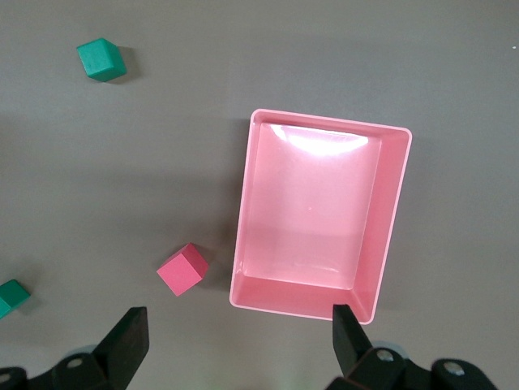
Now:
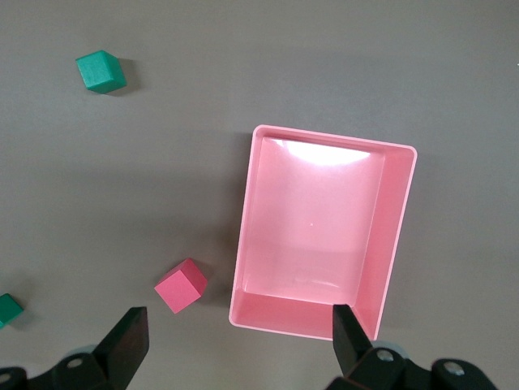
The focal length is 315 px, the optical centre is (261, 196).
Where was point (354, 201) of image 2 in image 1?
[352, 185]
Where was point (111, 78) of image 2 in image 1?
[111, 66]
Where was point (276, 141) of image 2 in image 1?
[274, 127]
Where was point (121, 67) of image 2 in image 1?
[121, 55]
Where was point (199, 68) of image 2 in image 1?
[198, 55]
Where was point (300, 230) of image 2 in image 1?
[298, 214]
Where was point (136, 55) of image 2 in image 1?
[136, 43]
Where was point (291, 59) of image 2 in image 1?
[288, 45]
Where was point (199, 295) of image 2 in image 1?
[200, 278]
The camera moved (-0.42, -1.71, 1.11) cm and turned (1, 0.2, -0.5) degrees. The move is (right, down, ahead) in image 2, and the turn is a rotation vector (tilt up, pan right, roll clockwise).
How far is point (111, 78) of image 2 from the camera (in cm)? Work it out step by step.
In image 1: (111, 66)
Lens distortion: small
With the camera's turn undone = (111, 66) rotated by (-1, -0.2, 0.5) degrees = (112, 71)
Parallax in y = 71 − 78 = -7 px, too small to triangulate
Estimated depth ≈ 50.0 cm
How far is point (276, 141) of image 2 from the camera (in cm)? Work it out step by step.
In image 1: (274, 127)
Lens distortion: small
With the camera's turn undone = (274, 127) rotated by (-1, -0.2, 0.5) degrees = (273, 133)
Parallax in y = 133 − 141 = -8 px, too small to triangulate
Estimated depth ≈ 55.0 cm
